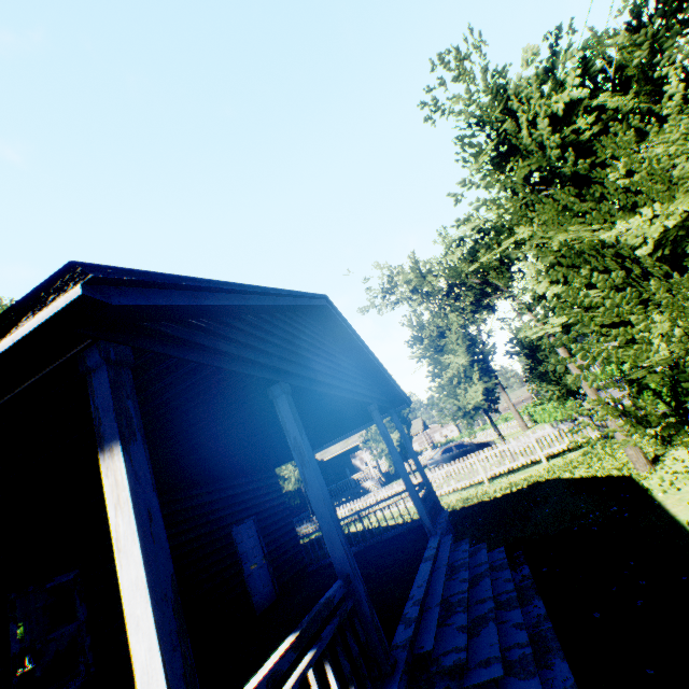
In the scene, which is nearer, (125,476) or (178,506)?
(125,476)

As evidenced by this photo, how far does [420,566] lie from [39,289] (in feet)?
23.2

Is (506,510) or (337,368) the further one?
(506,510)

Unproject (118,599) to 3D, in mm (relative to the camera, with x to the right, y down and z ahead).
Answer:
(-4084, 4610, 6238)

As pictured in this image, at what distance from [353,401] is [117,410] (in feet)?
19.5

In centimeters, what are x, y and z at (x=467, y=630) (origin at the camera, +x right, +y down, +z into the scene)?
(155, 359, 433)

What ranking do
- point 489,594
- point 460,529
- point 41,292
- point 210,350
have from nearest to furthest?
point 41,292 < point 210,350 < point 489,594 < point 460,529

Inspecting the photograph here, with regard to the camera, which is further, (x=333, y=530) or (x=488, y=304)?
(x=488, y=304)

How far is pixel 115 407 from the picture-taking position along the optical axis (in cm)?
229

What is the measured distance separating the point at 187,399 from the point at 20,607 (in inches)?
618

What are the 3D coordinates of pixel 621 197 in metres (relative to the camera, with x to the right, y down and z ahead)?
(2.05, -1.09, 2.55)

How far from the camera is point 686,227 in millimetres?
2854

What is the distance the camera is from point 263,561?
996 centimetres

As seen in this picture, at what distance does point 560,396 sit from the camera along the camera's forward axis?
1733cm

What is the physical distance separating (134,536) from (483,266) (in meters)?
14.3

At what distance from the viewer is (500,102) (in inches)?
157

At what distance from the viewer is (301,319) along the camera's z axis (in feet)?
23.9

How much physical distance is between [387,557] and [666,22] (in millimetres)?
9904

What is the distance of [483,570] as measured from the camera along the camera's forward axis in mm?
6336

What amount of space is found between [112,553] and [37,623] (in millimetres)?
11022

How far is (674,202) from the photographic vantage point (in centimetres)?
255

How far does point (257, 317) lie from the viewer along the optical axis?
17.1 ft

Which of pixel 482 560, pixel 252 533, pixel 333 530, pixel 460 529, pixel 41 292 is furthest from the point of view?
pixel 460 529
